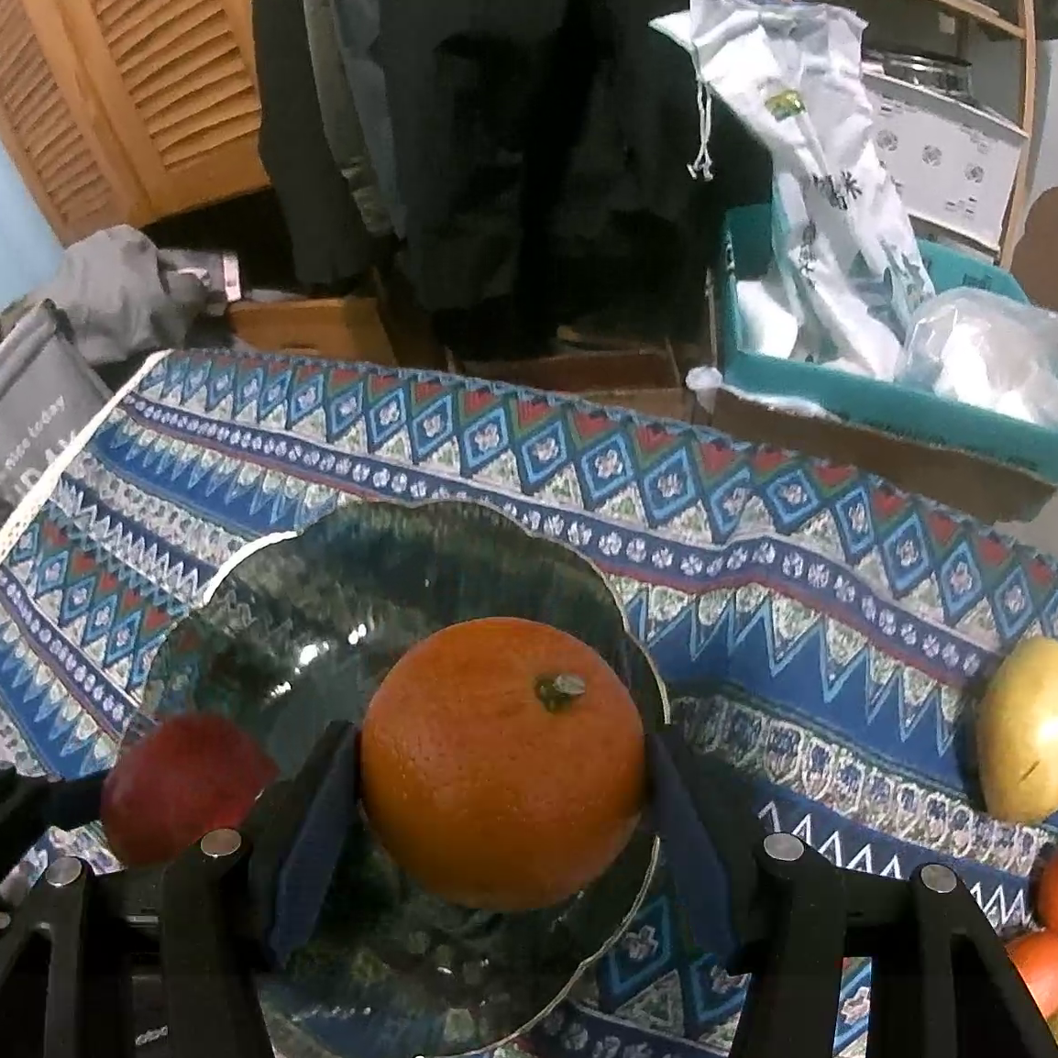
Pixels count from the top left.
Q1. How far is the teal crate near (885,407) located from the patterned cloth near (819,614)? A rough figure will do.
A1. 24 cm.

Q2. Find which of the teal crate and the orange near (503,738) lies farther from the camera.
A2. The teal crate.

Q3. Give your best guess for how wide the orange near (503,738) is. A rough figure will do.
A3. 6 cm.

Q4. In this picture, how far from the camera is the patterned cloth? A rough figure will do.
A4. 21 cm.

